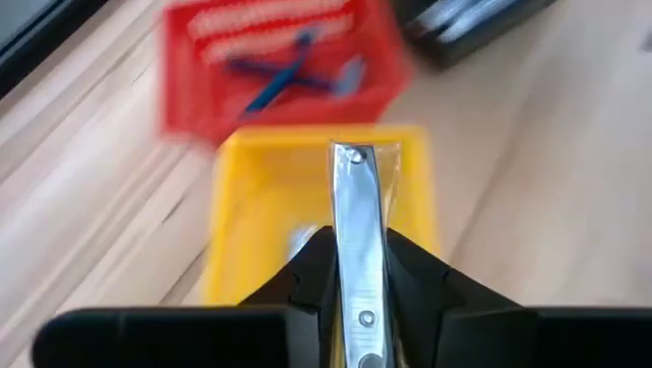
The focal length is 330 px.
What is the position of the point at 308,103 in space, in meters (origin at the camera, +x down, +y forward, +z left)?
(-0.063, 0.262, 0.014)

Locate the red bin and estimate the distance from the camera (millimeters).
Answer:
[203,107], 248 millimeters

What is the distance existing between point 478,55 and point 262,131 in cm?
19.6

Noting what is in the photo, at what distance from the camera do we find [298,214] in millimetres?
226

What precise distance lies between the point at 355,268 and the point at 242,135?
0.439ft

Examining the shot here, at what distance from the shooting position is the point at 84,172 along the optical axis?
0.253 m

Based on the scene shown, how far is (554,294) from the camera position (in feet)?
0.662

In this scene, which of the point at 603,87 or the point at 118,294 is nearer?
the point at 118,294

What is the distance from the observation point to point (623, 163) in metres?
0.230

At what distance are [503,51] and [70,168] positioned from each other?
359 mm

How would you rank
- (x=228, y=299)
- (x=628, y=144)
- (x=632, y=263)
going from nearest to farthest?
(x=228, y=299)
(x=632, y=263)
(x=628, y=144)

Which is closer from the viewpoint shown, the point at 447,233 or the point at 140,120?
the point at 447,233

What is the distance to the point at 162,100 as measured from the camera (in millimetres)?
203

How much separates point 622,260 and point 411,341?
0.711 ft

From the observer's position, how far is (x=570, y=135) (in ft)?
0.788

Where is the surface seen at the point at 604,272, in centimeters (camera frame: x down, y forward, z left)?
(5.6, 20.5, -17.6)

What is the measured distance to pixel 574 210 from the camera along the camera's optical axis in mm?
220

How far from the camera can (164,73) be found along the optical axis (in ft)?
0.696

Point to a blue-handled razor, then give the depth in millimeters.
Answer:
[285,71], 254 millimeters
